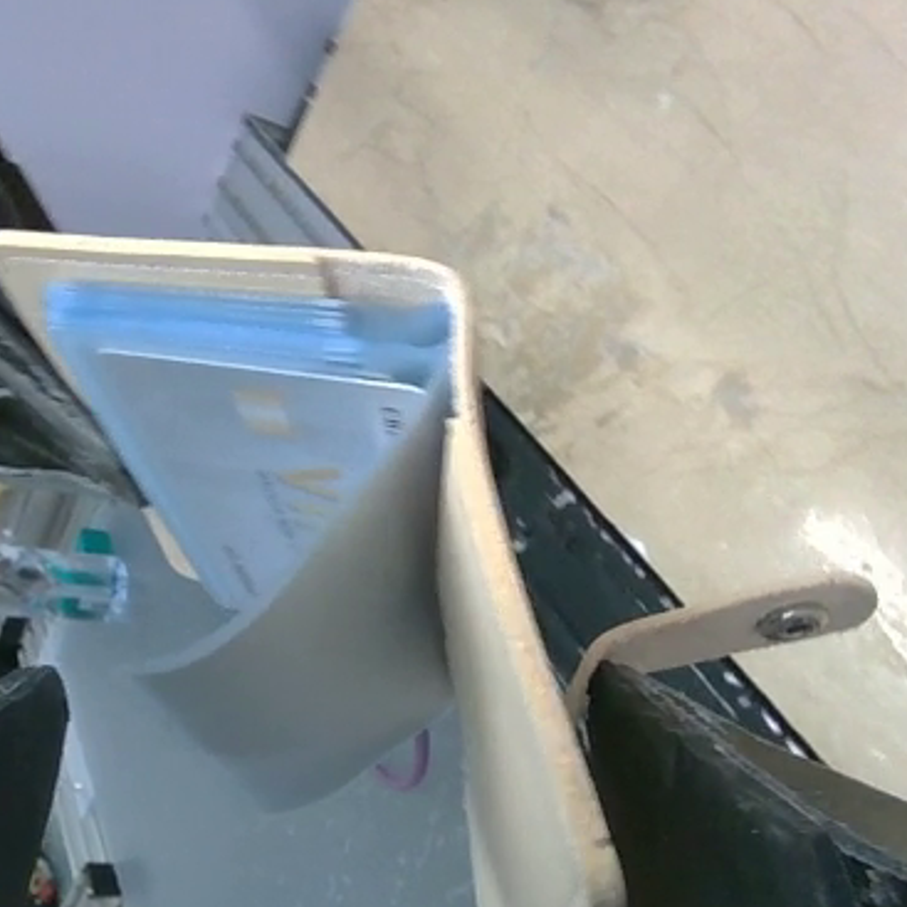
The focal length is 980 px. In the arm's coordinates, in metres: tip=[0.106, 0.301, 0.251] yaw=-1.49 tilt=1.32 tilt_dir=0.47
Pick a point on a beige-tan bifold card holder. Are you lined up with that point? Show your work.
Beige-tan bifold card holder: at (399, 621)
Going straight down, the gripper lands at: (322, 685)
Gap right in the image ≈ 0.015 m
Gap up in the image ≈ 0.008 m
Image right, in the arm's axes = (cos(yaw), sin(yaw)) = (cos(-1.49), sin(-1.49)) = (0.081, -0.997)
Image up, in the arm's axes = (-sin(yaw), cos(yaw)) = (0.997, 0.081)
Move = gap right × image right + gap up × image up = 0.015 × (0.081, -0.997) + 0.008 × (0.997, 0.081) = (0.009, -0.014) m
Target = tip + move = (0.106, 0.301) + (0.009, -0.014) = (0.115, 0.287) m
Length of the move = √(0.009² + (-0.014)²) = 0.017 m
Lined up (within 0.02 m)? 0.017 < 0.02, so yes
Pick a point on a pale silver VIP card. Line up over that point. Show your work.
Pale silver VIP card: at (245, 455)
Going straight down, the gripper lands at: (322, 685)
Gap right in the image ≈ -0.008 m
Gap up in the image ≈ 0.038 m
Image right, in the arm's axes = (cos(yaw), sin(yaw)) = (cos(-1.49), sin(-1.49)) = (0.081, -0.997)
Image up, in the arm's axes = (-sin(yaw), cos(yaw)) = (0.997, 0.081)
Move = gap right × image right + gap up × image up = -0.008 × (0.081, -0.997) + 0.038 × (0.997, 0.081) = (0.037, 0.011) m
Target = tip + move = (0.106, 0.301) + (0.037, 0.011) = (0.143, 0.312) m
Length of the move = √(0.037² + 0.011²) = 0.039 m
Already lined up (within 0.02 m)? 0.039 ≥ 0.02, so no
